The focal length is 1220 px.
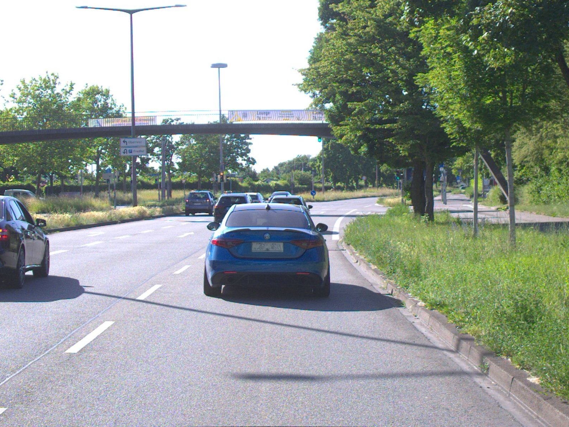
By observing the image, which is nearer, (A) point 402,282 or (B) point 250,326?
(B) point 250,326

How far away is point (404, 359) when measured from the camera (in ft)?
38.0

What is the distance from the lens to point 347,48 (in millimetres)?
43306

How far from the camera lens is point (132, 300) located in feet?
57.0

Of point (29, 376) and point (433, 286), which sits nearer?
point (29, 376)

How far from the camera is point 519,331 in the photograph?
461 inches

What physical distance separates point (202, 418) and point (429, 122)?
3511cm

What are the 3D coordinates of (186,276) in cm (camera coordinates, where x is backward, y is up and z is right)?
(-2251, -116, -182)

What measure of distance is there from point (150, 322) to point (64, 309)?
189 cm

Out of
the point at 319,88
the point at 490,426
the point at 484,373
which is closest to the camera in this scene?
the point at 490,426

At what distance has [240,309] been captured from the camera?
1655 centimetres

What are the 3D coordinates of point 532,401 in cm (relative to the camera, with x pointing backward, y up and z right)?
(-898, -137, 182)

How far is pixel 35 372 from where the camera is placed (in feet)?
34.7

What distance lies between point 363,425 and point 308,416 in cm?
50

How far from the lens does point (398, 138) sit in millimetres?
45273

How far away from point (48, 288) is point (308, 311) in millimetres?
5043

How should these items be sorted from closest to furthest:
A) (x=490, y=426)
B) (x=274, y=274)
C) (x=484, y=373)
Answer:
(x=490, y=426) < (x=484, y=373) < (x=274, y=274)

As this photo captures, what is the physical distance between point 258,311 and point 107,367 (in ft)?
17.6

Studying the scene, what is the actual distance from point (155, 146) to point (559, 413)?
62418 millimetres

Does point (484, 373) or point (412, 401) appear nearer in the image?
point (412, 401)

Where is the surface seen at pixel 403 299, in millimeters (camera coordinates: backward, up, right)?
(-18312, -1282, 1783)

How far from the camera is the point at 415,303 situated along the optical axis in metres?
17.0

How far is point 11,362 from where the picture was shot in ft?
36.3
